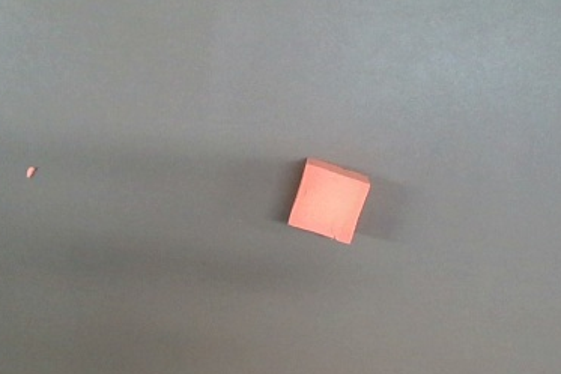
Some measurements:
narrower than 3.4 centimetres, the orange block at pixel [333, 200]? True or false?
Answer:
False.
